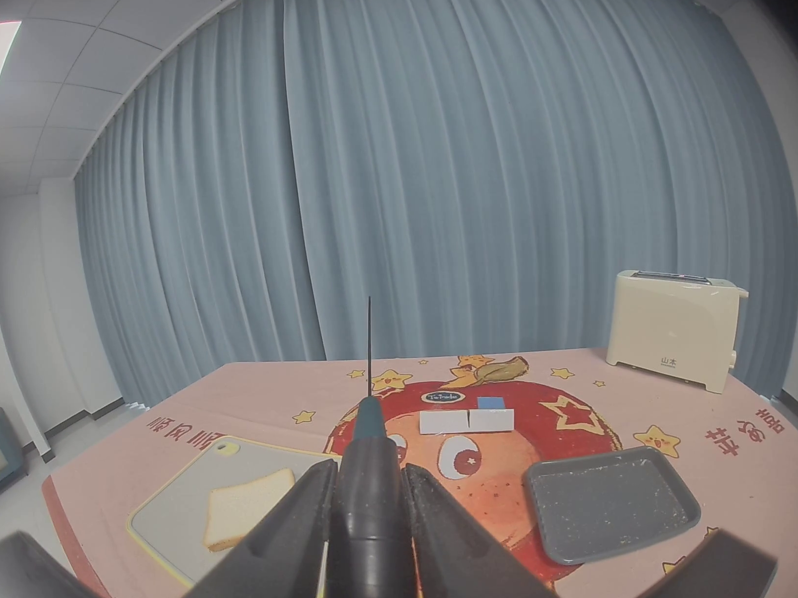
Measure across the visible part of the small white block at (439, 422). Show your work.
Physical size ≈ 5.9 cm
Opposite edges: (419, 423), (468, 421)
Size in pixels = √((468 − 419)² + (423 − 421)²) = 49 px
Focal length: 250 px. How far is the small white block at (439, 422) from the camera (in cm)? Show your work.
Depth = focal length × physical size / size in pixels = 250 × 5.9 / 49 = 30.1 cm
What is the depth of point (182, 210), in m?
1.173
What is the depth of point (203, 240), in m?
1.170
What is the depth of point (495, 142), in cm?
70.8
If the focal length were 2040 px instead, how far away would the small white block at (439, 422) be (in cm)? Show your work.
Depth = focal length × physical size / size in pixels = 2040 × 5.9 / 49 = 245.6 cm
